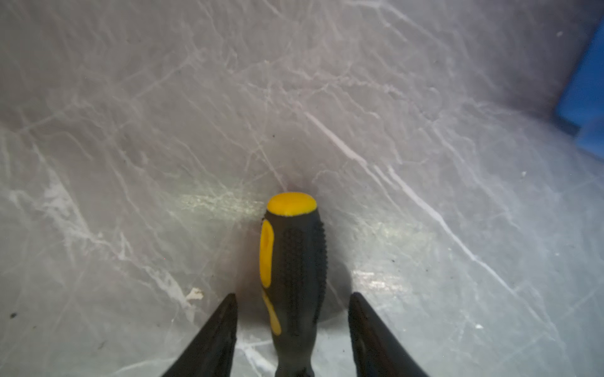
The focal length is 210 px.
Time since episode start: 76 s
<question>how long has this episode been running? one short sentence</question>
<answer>The episode has been running for 76 s.</answer>
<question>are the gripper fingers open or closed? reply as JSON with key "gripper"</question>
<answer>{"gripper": "open"}</answer>
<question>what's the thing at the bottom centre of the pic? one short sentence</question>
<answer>It's a screwdriver, with its handle in view.</answer>
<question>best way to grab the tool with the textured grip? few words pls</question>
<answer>Squeeze the handle from both sides</answer>
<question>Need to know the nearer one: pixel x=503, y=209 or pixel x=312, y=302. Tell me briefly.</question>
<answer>Pixel x=312, y=302, I think.</answer>
